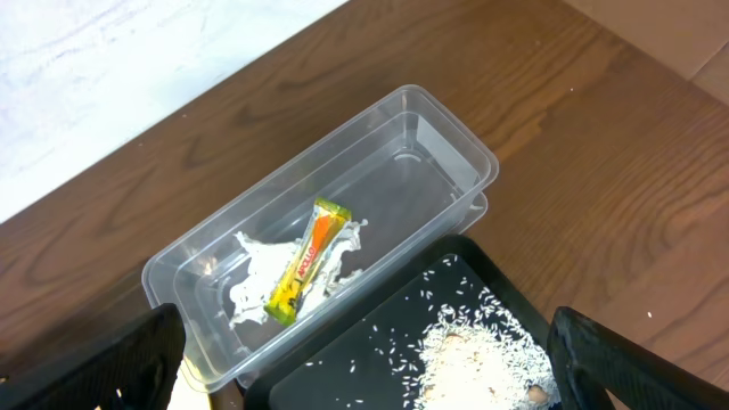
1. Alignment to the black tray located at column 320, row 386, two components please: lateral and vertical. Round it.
Left 4 cm, then down 25 cm.
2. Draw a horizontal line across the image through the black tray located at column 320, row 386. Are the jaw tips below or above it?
Above.
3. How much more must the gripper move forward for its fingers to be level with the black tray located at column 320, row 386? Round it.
About 19 cm.
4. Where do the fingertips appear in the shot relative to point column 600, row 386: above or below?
Above.
